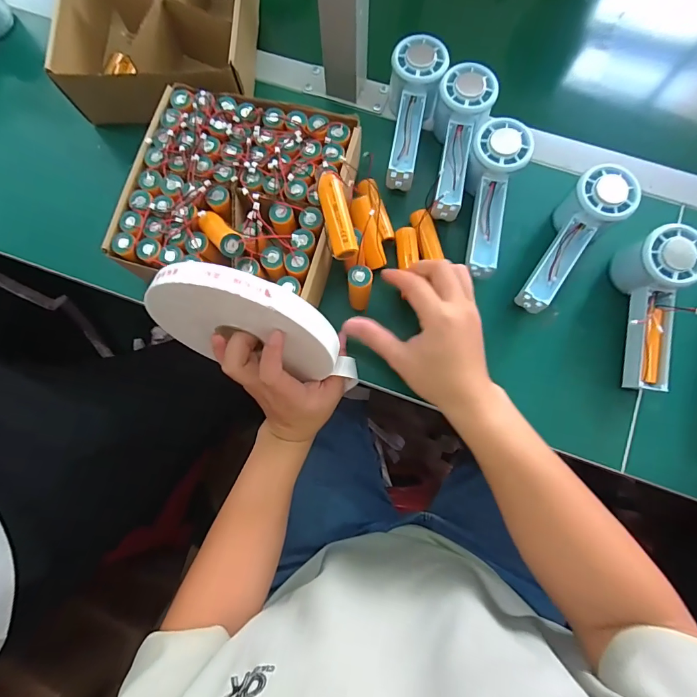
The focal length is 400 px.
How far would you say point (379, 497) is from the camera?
0.577 meters

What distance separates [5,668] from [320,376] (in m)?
0.640

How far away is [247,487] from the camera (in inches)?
15.92

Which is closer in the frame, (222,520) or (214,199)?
(214,199)

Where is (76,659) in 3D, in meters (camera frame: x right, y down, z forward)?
(-0.438, 0.501, 0.637)

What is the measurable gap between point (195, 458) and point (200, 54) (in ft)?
2.255

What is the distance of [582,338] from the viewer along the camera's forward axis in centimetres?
41.0

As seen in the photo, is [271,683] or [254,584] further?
[254,584]

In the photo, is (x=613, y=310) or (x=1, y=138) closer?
(x=613, y=310)

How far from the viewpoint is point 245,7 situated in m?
0.410

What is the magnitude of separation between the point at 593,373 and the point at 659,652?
23.2 cm

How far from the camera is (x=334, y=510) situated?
0.520 metres

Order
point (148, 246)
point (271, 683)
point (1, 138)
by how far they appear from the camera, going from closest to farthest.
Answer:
point (271, 683)
point (148, 246)
point (1, 138)

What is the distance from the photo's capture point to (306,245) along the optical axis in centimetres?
35.4

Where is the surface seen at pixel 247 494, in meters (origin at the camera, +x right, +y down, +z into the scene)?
(-0.102, 0.149, 0.402)

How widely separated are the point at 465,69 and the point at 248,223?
273 millimetres

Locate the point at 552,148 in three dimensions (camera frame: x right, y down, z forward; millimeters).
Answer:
(231, -226, 446)

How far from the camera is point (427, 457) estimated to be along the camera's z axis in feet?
3.186

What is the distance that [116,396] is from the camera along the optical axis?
0.662 meters

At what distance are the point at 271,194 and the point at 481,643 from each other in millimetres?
392

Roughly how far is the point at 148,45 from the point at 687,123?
0.650 m

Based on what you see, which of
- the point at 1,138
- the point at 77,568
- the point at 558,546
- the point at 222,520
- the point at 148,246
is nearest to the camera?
the point at 558,546

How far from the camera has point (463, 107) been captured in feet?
1.294
